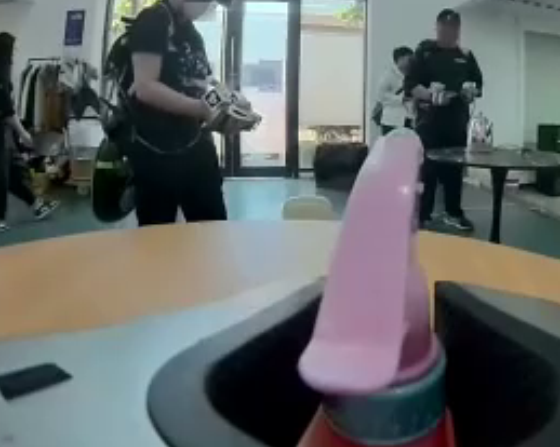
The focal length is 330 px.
- i need the depth for the spot at (390, 115)
(in cm) Format: JSON
- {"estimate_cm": 274}
- Which has the lower depth value, the spot at (388, 55) or the spot at (273, 152)? Format: JSON
- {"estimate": "spot at (388, 55)"}
- What is the depth value of the spot at (357, 119) in cm? Format: JSON
- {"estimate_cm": 355}
- How far is the spot at (550, 214) from me, looking through this camera in cm? Format: JSON
- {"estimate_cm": 240}
